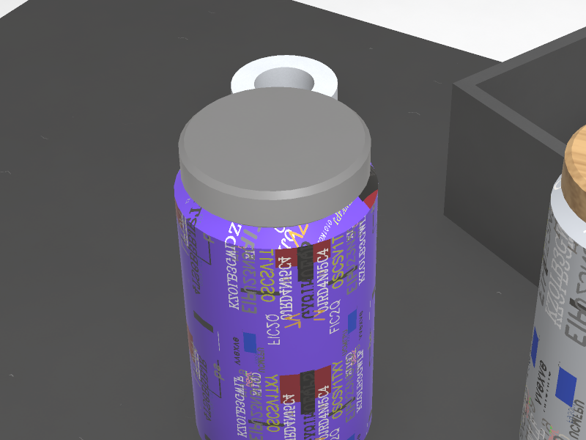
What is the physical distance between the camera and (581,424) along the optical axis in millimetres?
456

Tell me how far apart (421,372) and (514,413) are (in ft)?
0.141

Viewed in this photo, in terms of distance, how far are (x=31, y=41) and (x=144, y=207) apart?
179 millimetres

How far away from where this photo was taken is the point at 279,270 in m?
0.429

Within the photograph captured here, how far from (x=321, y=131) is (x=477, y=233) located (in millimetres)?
190

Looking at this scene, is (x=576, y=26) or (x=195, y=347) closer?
(x=195, y=347)

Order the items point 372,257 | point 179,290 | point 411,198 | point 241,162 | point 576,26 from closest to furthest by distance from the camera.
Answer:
point 241,162 → point 372,257 → point 179,290 → point 411,198 → point 576,26

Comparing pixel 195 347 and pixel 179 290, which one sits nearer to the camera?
pixel 195 347

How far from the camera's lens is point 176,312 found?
577mm

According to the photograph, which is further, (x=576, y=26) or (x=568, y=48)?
(x=576, y=26)

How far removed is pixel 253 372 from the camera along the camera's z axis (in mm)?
460

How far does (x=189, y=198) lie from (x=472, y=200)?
0.202 m

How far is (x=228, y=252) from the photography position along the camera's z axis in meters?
0.429

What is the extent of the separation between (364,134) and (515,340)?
0.533ft

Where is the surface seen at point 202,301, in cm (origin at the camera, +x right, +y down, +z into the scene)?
(-3.2, 2.8, 45.3)

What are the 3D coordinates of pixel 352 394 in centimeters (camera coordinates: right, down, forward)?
(2.2, 6.5, 48.2)

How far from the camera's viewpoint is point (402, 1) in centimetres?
79.1

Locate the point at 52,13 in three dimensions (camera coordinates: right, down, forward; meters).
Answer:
(-0.146, -0.125, 0.788)

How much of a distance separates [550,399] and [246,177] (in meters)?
0.139

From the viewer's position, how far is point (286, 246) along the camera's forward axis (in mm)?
423

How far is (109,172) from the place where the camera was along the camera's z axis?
660 mm

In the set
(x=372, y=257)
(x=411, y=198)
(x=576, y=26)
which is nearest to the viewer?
(x=372, y=257)

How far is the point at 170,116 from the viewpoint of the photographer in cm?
69.9
